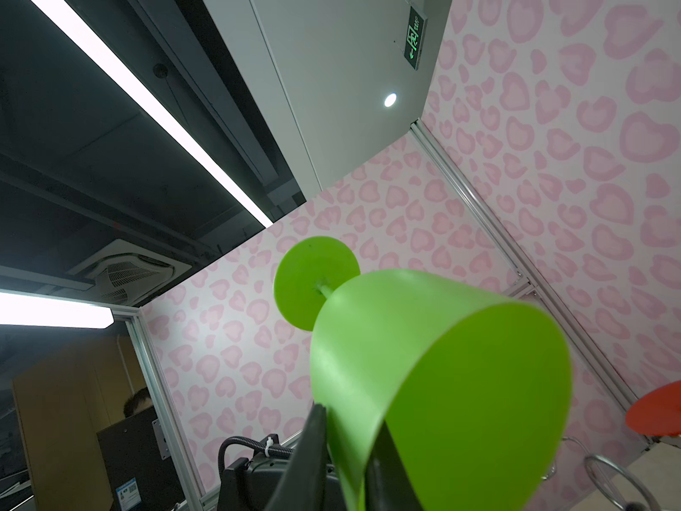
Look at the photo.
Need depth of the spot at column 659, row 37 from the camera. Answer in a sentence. The distance from the camera to the spot at column 659, row 37 is 13.7 in.
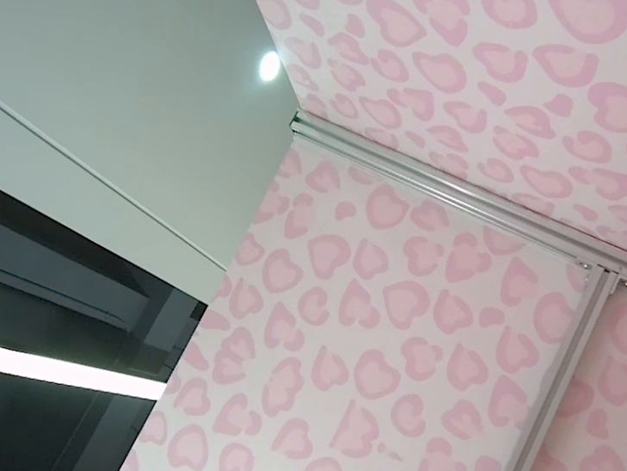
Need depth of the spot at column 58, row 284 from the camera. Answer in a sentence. The distance from the camera to the spot at column 58, row 284 is 112.5 in.
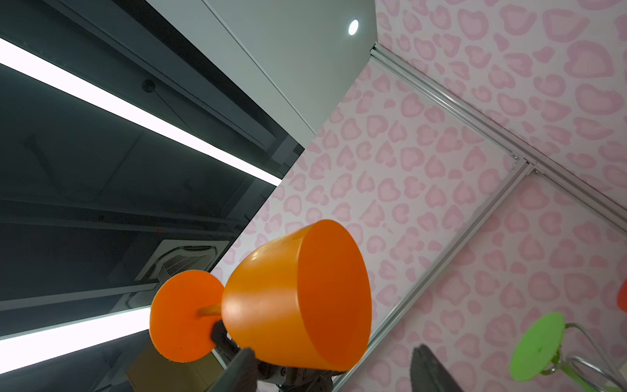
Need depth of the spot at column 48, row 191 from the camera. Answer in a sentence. The distance from the camera to the spot at column 48, row 191 is 90.5 in.
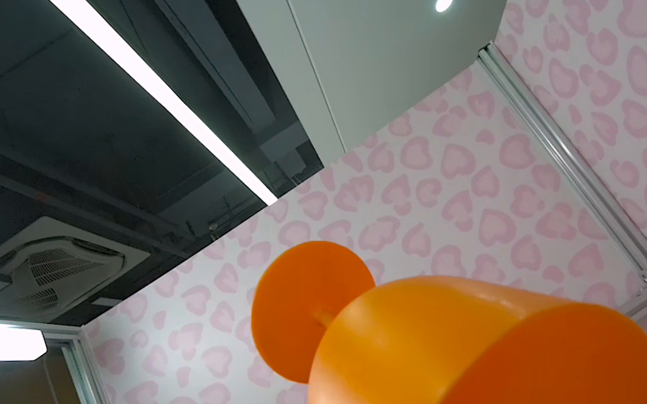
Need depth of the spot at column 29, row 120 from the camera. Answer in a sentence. The distance from the camera to the spot at column 29, row 120 is 110.4 in.
